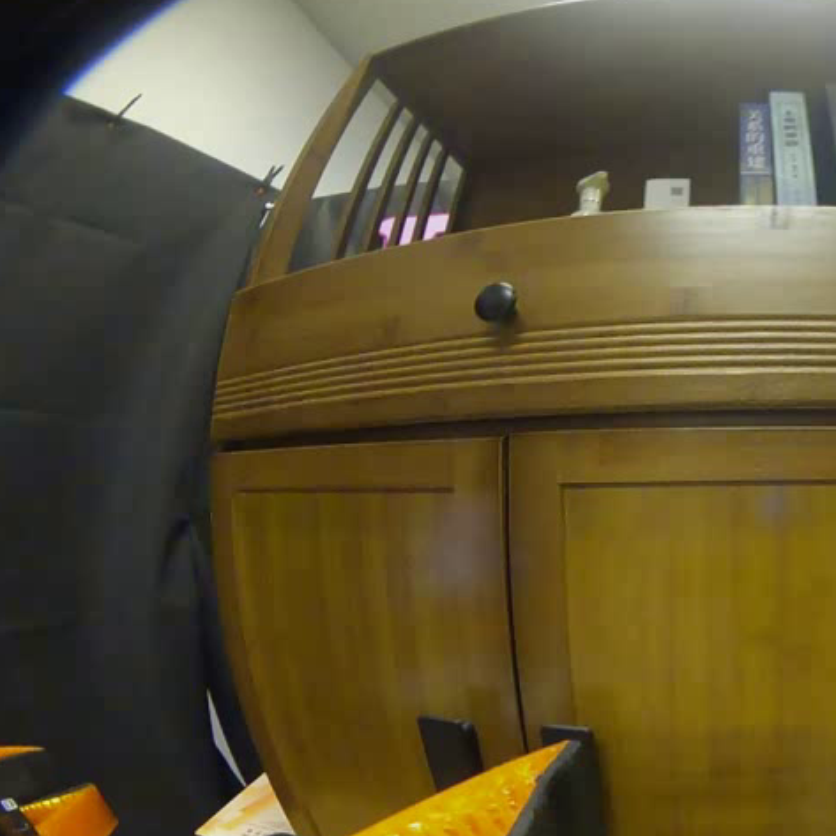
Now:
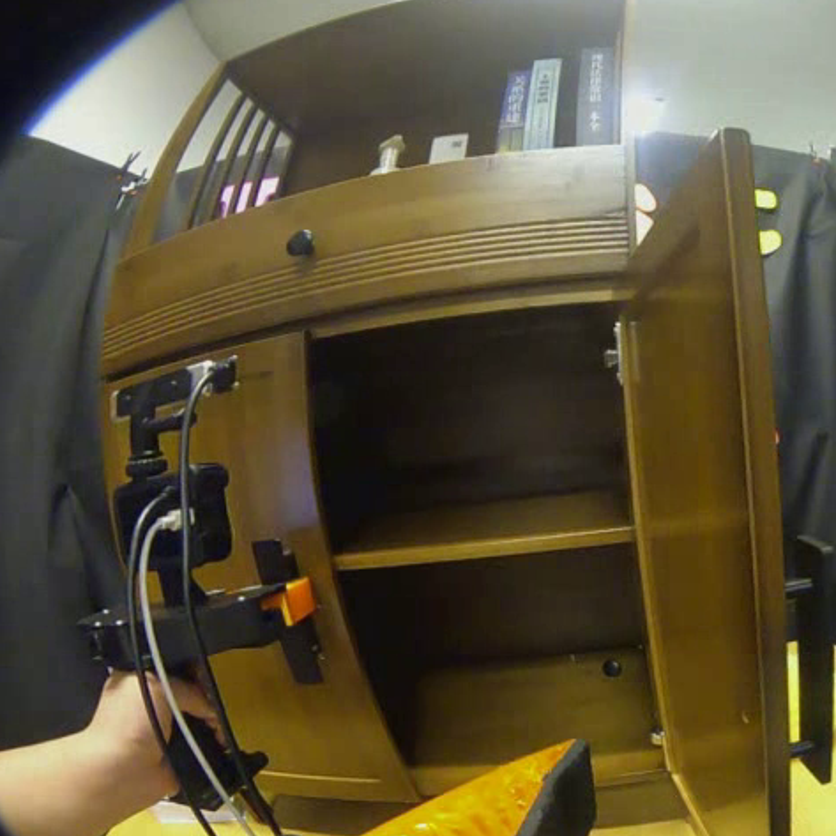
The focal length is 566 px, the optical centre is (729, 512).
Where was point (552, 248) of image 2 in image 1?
out of view
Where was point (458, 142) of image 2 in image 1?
[679, 188]
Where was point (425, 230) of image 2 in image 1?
[666, 307]
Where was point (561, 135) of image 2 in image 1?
[824, 190]
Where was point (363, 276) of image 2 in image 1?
[584, 367]
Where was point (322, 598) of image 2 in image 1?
hidden
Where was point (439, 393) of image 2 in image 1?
hidden
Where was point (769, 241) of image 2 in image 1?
out of view
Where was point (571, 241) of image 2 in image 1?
out of view
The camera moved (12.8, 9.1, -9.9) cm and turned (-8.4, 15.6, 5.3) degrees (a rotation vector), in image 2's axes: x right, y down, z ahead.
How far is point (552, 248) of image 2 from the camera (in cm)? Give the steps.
Same point in image 1: out of view, so can't triangulate
Depth by eye: about 38.7 cm
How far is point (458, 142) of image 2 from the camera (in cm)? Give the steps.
Same point in image 1: (679, 188)
Lens distortion: too large to triangulate
Depth by eye: about 53.1 cm
